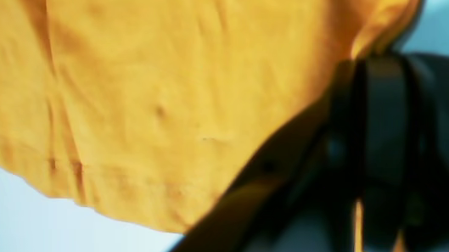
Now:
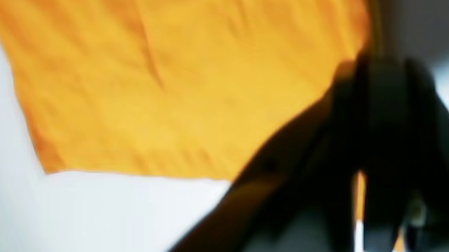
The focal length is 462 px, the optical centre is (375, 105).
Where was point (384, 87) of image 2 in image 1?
on the gripper
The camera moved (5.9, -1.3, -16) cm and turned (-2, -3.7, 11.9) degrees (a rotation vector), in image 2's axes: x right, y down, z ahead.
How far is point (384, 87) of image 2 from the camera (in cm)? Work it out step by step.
Match in image 1: it moves with the camera, so can't triangulate
Depth by eye ≈ 9.8 cm
